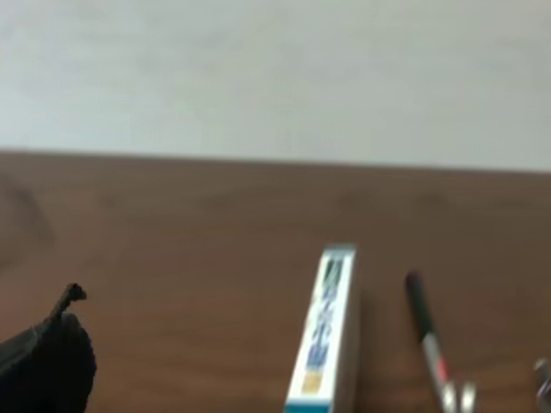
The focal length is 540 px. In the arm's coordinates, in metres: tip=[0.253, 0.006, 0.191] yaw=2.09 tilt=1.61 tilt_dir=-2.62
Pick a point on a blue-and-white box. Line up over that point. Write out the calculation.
Blue-and-white box: pixel (318, 412)
Where the gripper would land: below the image
Offset right in the image ~ -0.010 m
Offset up in the image ~ 0.097 m
Image right, in the arm's axes = (cos(yaw), sin(yaw)) = (cos(2.09), sin(2.09)) = (-0.496, 0.868)
Image up, in the arm's axes = (-sin(yaw), cos(yaw)) = (-0.868, -0.496)
Move = offset right * image right + offset up * image up = -0.010 * (-0.496, 0.868) + 0.097 * (-0.868, -0.496) = (-0.079, -0.057) m
New position = tip + move = (0.253, 0.006) + (-0.079, -0.057) = (0.174, -0.051) m
Length of the move = sqrt((-0.079)**2 + (-0.057)**2) = 0.097 m
Lined up before the move (within 0.02 m)? 0.097 >= 0.02, so no
